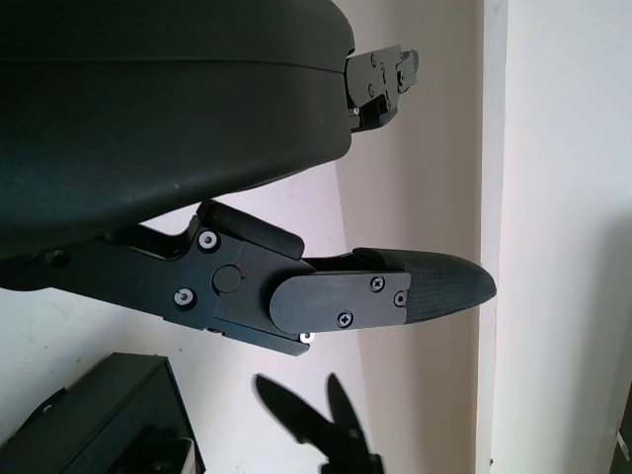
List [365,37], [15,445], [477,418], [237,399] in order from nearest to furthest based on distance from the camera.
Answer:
[15,445] → [237,399] → [365,37] → [477,418]

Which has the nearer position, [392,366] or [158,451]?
[158,451]

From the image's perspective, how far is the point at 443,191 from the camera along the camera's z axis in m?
0.481

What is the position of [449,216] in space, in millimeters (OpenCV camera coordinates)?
(172, -22, 494)

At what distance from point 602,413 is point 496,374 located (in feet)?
0.572

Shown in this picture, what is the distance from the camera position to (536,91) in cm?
42.9

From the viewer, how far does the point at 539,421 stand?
64.0 cm

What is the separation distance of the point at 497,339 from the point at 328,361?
0.289m

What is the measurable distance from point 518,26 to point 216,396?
45.9cm

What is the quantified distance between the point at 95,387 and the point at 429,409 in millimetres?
617

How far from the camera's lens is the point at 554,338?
0.563 meters

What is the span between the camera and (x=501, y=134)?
0.428 meters

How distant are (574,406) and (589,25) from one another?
21.72 inches

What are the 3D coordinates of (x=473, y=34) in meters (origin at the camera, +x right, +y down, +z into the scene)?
(0.164, -0.207, 0.399)

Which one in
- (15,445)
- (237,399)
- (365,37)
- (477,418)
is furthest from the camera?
(477,418)

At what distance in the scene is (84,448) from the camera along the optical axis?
5.35 inches

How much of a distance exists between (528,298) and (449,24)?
377 millimetres

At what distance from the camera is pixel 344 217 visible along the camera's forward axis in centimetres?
52.0

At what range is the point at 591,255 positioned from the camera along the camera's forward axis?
1.632 feet

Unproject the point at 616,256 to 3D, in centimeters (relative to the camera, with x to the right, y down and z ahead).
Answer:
(38.6, 2.9, 49.2)

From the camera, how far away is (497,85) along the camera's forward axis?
0.404m

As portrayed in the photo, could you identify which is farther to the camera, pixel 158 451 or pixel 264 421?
pixel 264 421

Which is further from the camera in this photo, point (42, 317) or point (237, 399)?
point (237, 399)
